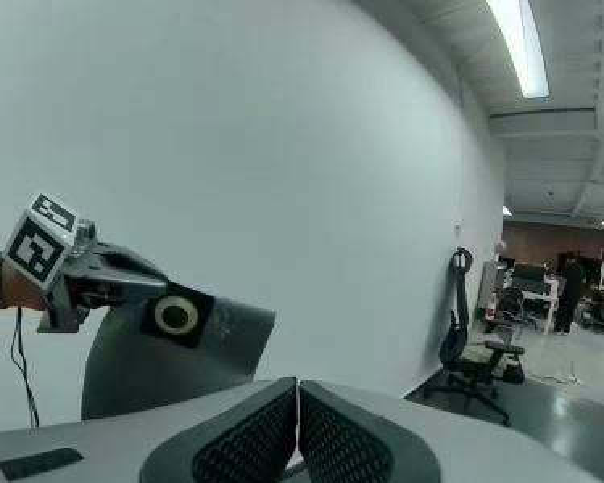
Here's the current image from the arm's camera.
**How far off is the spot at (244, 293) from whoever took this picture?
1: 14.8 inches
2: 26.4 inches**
2: 26.4 inches

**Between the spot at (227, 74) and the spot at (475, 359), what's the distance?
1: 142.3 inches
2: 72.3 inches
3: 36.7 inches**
2: 72.3 inches

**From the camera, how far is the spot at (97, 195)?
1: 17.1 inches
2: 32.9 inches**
1: 17.1 inches

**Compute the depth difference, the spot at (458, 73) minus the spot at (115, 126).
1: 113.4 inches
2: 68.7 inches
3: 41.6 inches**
3: 41.6 inches

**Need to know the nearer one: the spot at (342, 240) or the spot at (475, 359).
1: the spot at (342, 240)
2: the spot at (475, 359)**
1: the spot at (342, 240)

